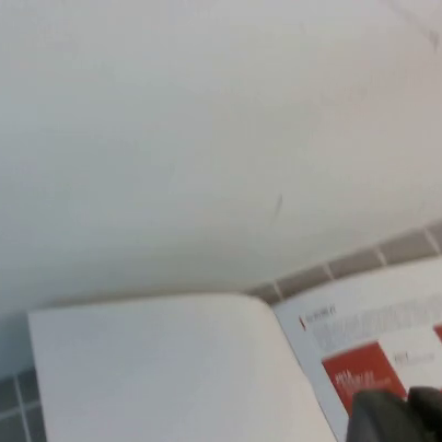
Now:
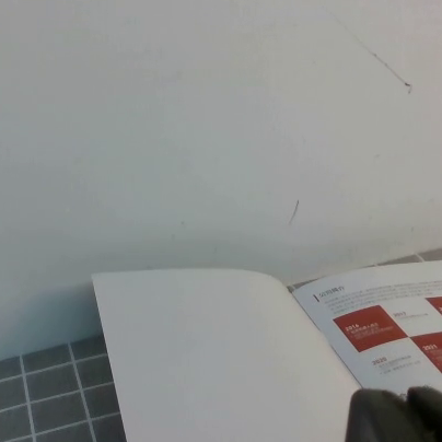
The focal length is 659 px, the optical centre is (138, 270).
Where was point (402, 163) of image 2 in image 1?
[413, 155]
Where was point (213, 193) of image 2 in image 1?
[174, 224]
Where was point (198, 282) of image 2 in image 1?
[162, 317]
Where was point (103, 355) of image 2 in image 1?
hidden
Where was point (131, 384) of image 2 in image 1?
out of view
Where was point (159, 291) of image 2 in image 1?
[113, 341]
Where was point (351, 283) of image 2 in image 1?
[345, 304]
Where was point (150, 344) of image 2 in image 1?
[101, 428]
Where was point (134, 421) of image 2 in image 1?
out of view
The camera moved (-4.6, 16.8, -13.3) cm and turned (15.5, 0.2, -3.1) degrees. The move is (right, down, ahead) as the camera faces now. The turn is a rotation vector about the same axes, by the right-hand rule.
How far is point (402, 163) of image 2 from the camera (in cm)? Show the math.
Same point in image 1: (413, 155)
Lens distortion: small
Corrected for the turn = (413, 155) rotated by (-15.5, -0.2, 3.1) degrees = (409, 349)
Disparity in y = 349 - 163 = 186 px
Pixels from centre = 349 - 270 = 79 px
Depth = (focal length × move down - pixels from centre × move ahead) / disparity = (659 × 16.8 - 79 × (-13.3)) / 186 = (11071.2 - (-1050.7)) / 186 = 12121.9 / 186 = 65.2 cm
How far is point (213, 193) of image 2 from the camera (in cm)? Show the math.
Same point in image 1: (174, 224)
Lens distortion: small
Corrected for the turn = (174, 224) rotated by (-15.5, -0.2, 3.1) degrees = (170, 406)
Disparity in y = 406 - 193 = 213 px
Pixels from centre = 406 - 270 = 136 px
Depth = (focal length × move down - pixels from centre × move ahead) / disparity = (659 × 16.8 - 136 × (-13.3)) / 213 = (11071.2 - (-1808.8)) / 213 = 12880 / 213 = 60.5 cm
